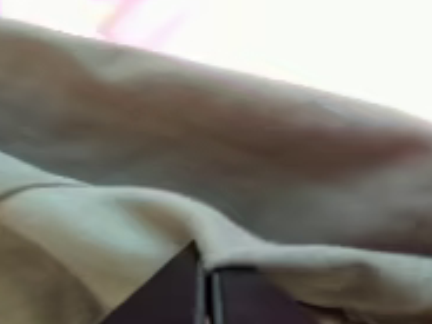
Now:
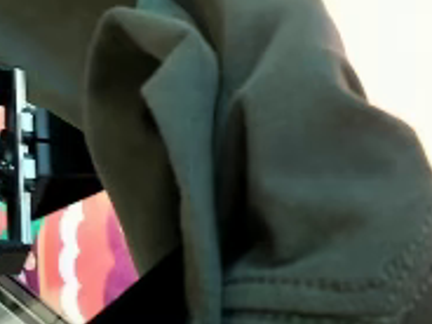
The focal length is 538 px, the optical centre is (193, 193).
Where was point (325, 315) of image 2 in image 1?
moved
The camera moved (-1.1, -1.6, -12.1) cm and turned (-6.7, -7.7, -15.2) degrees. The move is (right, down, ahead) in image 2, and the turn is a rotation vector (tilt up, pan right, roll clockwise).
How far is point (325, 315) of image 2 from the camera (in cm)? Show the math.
Same point in image 1: it moved, so can't triangulate
Estimated depth: about 9.8 cm
